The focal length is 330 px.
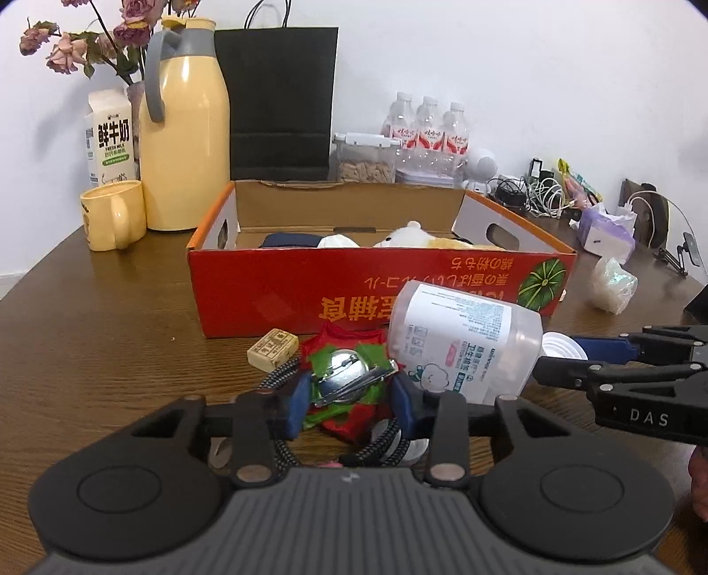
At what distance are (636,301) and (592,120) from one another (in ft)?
2.326

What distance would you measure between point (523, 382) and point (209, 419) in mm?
156

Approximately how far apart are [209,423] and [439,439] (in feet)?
0.213

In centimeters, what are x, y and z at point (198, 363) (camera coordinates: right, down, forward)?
(-10.4, 4.6, 20.4)

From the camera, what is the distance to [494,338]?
6.07 inches

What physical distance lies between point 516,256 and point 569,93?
824mm

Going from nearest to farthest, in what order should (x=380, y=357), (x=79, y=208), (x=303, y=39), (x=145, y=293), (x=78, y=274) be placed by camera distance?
(x=380, y=357) < (x=145, y=293) < (x=78, y=274) < (x=303, y=39) < (x=79, y=208)

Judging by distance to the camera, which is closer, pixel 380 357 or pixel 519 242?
pixel 380 357

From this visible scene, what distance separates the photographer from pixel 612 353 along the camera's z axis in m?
0.170

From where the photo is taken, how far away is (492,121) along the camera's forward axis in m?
0.669

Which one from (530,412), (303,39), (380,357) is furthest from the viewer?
(303,39)

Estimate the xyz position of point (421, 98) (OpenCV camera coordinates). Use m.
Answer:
(0.151, -0.429, 0.618)

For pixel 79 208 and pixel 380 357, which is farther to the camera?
pixel 79 208

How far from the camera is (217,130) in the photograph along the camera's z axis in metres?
0.387

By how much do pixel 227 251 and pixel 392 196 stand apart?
0.948ft

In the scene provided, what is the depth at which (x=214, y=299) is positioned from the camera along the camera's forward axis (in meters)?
0.207

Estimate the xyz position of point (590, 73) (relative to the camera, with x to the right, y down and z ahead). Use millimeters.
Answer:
(706, -657, 611)

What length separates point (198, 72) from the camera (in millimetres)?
327

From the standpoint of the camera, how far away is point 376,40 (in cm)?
53.3

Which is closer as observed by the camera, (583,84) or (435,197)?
(435,197)

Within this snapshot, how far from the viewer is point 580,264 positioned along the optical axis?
43.8cm

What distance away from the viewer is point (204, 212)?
0.417 m

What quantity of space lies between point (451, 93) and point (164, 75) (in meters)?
0.586
